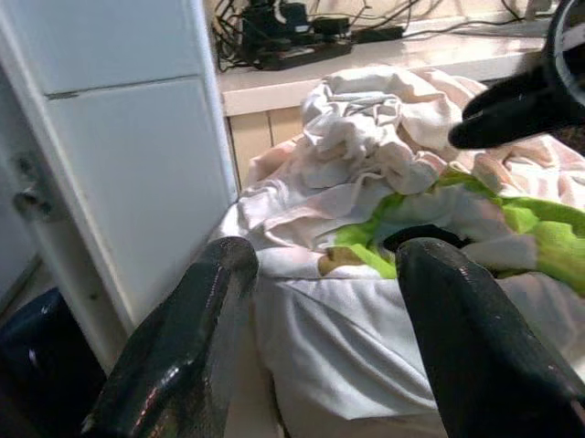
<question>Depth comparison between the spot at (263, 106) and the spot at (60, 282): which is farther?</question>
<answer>the spot at (263, 106)</answer>
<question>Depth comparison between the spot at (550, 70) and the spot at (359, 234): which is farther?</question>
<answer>the spot at (359, 234)</answer>
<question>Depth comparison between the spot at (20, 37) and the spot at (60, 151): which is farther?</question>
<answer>the spot at (60, 151)</answer>
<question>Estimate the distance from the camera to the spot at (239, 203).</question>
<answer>32.9 cm</answer>
